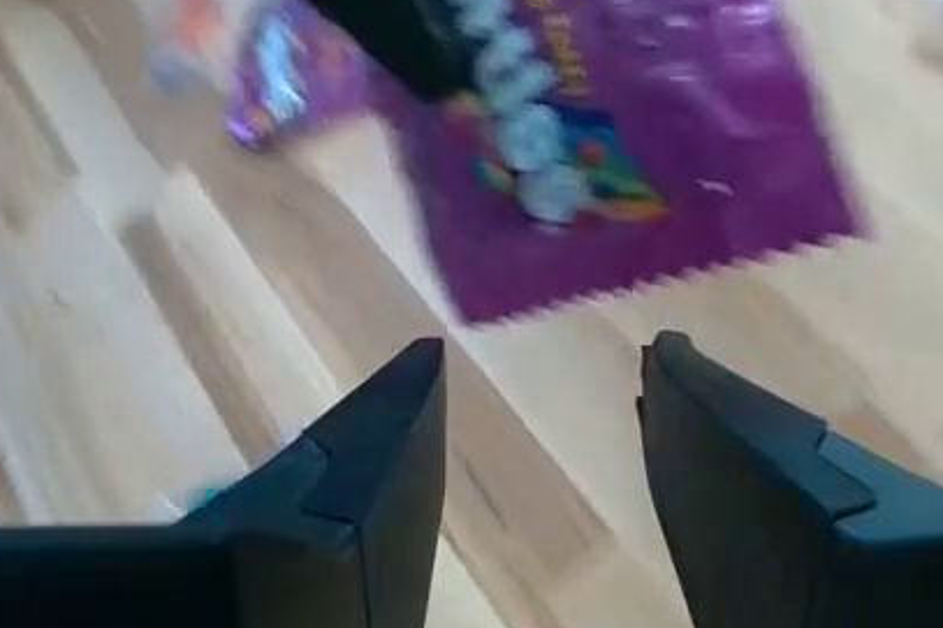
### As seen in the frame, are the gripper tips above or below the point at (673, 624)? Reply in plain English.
In the frame, the gripper tips are above the point at (673, 624).

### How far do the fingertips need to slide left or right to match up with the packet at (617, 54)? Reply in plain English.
Best guess: 1 centimeter right.

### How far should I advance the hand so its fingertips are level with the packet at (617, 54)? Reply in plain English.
Something like 1 centimeter.

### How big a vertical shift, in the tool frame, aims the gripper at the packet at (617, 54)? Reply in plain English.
Nudge it 4 centimeters up.

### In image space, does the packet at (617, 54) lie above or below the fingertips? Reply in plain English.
In the photo, the packet at (617, 54) is above the fingertips.

